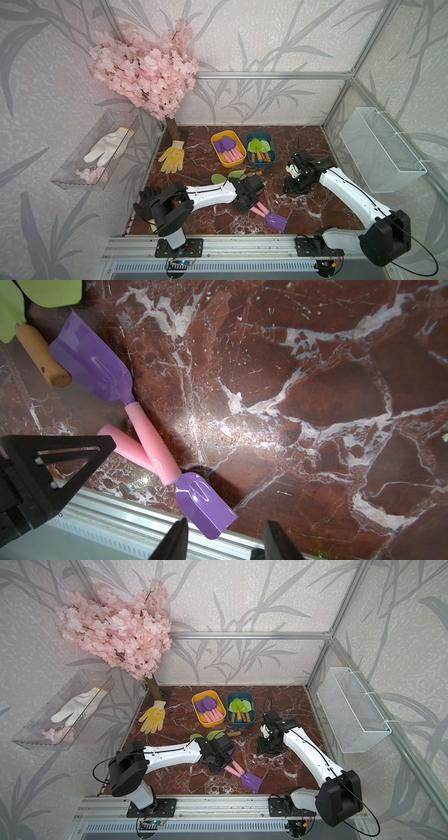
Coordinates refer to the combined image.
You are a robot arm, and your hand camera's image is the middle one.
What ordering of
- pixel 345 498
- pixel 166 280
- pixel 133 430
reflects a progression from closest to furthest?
1. pixel 166 280
2. pixel 345 498
3. pixel 133 430

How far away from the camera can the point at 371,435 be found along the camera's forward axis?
6.67 inches

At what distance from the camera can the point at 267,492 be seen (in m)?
0.22

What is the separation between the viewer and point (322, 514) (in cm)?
21.0

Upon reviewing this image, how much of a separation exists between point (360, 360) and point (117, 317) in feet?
0.80

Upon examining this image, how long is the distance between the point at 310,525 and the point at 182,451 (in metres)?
0.19

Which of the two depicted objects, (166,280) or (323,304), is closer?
(323,304)

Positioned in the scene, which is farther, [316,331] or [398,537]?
[398,537]

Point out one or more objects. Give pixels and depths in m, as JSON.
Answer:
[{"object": "crossed purple shovels", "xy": [153, 459], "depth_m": 0.212}]

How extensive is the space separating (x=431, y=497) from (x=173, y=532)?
0.812 feet

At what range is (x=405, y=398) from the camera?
0.15m

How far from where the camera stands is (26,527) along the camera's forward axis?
0.424ft

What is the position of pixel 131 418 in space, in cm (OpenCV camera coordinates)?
(-11.3, -0.2, 21.6)

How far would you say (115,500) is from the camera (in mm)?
304

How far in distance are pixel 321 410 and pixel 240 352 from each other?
0.10m

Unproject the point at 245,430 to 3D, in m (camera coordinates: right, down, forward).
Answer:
(0.025, 0.012, 0.201)

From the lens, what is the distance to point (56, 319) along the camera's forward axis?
8.73 inches

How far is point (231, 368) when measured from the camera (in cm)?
18.4
